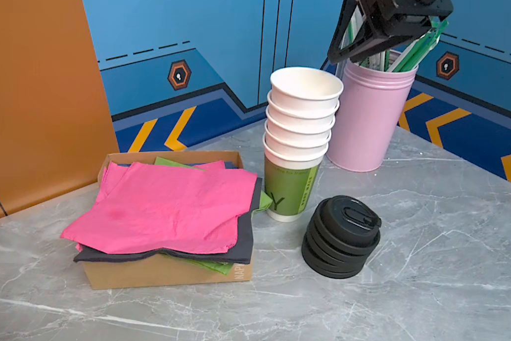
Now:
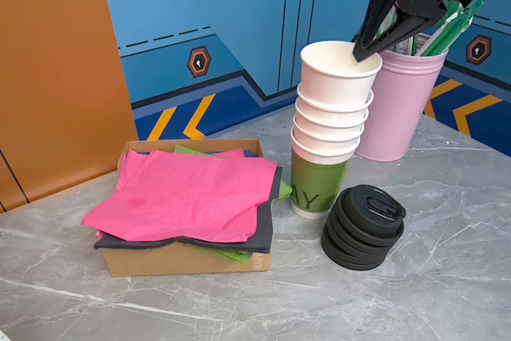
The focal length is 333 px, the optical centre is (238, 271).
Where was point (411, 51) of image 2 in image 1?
[383, 67]
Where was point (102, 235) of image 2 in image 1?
[82, 248]
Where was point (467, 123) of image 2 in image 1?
[439, 135]
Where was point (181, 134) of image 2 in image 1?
[162, 146]
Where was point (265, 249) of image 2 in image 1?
[246, 259]
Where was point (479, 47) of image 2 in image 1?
[448, 63]
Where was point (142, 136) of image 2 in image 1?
[123, 148]
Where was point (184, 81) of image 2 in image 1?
[164, 94]
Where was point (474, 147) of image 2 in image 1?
[446, 158]
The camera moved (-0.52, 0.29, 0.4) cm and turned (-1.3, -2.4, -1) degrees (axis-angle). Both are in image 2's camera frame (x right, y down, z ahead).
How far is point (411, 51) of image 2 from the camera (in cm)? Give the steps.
Same point in image 1: (383, 67)
Lens distortion: small, but non-square pixels can throw off triangulation
Depth by eye ≈ 49.6 cm
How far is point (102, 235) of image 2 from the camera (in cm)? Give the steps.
Same point in image 1: (82, 248)
Lens distortion: small
With the camera's turn undone = (82, 248) rotated by (1.3, 2.4, 1) degrees = (99, 238)
Shift in x = 99 - 102 = -3 px, too small to triangulate
Depth by eye ≈ 38.5 cm
